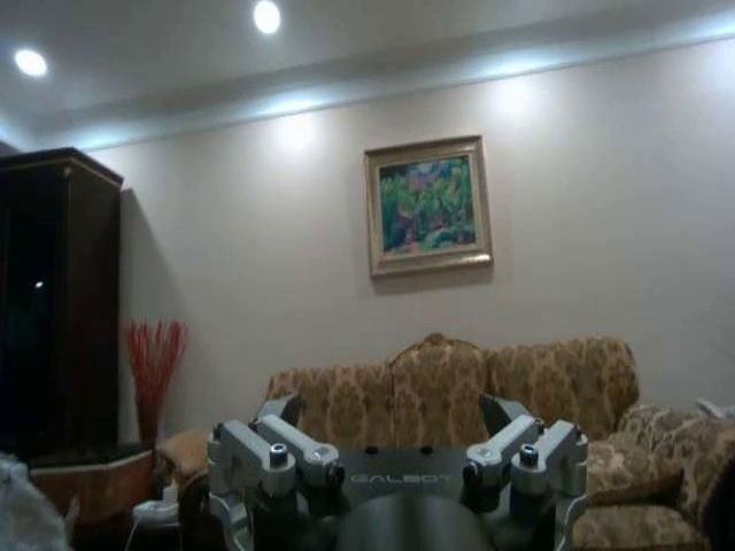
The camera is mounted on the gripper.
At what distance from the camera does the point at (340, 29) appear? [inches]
about 92.1 in
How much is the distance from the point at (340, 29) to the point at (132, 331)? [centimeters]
about 190.7 cm
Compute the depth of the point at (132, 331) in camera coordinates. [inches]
about 89.6 in
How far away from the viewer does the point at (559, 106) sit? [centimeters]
about 240.3 cm
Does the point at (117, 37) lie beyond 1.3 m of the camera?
yes
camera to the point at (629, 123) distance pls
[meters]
about 2.336 m
